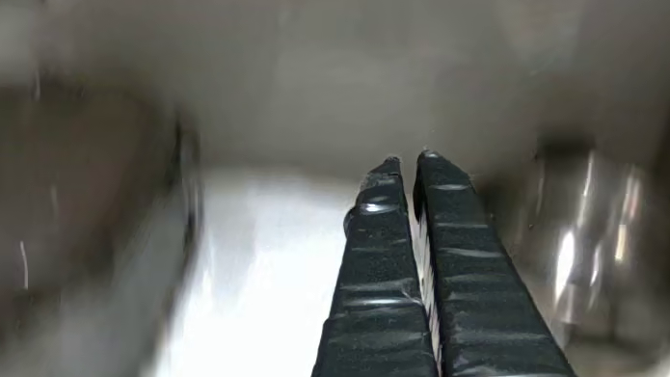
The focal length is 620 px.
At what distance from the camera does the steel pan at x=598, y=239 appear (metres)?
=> 0.674 metres
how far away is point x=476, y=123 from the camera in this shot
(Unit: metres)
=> 0.775 metres
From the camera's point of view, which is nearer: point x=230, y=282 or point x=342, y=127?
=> point x=230, y=282
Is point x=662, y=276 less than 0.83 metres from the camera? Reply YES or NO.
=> YES
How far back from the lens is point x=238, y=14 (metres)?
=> 0.743 metres
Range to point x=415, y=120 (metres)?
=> 0.783 metres
